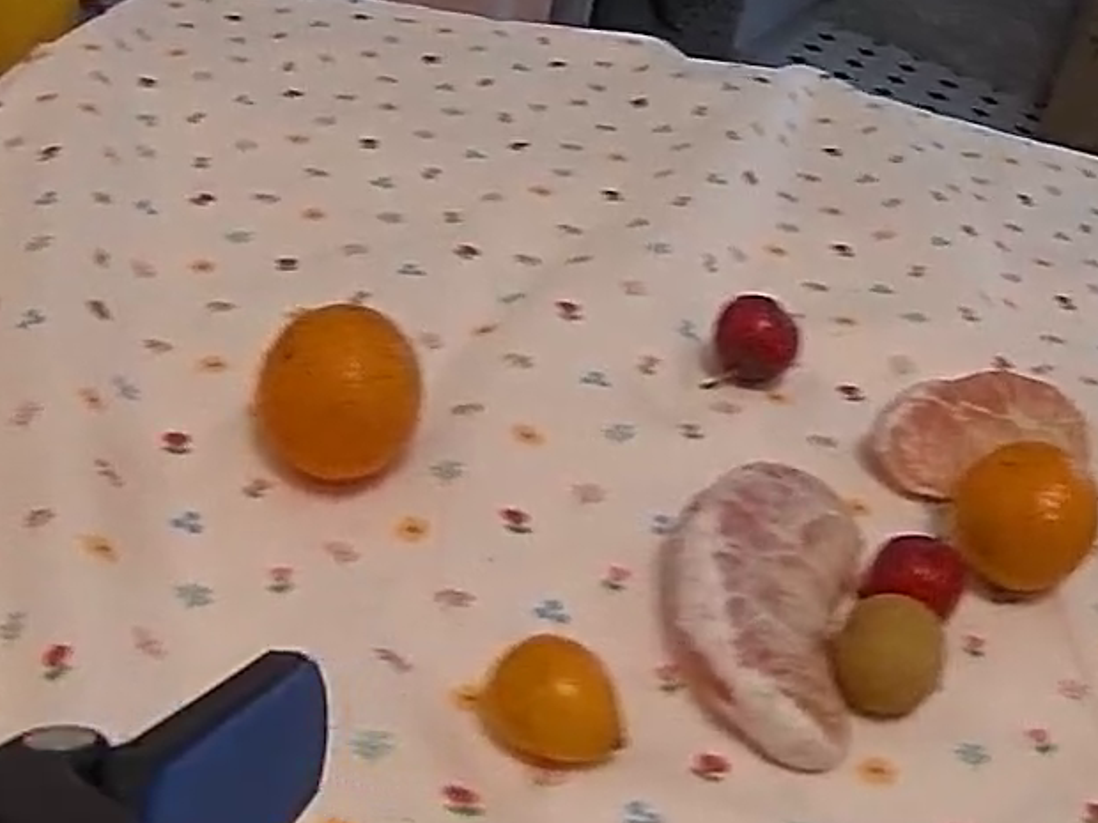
Q: Placing a thin print of this photo face down on a lightbox and looking down through the paper, which side would the pink peeled citrus segment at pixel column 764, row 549 appear on: left or right?
A: Left.
Q: Does nudging the small orange at pixel column 340, row 381 on its right side, as the camera sees it, move it closer or farther, relative to the pink peeled citrus segment?
A: Farther.
Q: If the small red fruit at pixel column 911, row 565 were pulled directly toward the small orange at pixel column 340, row 381, would it move to the right or left in the image?
A: Left.
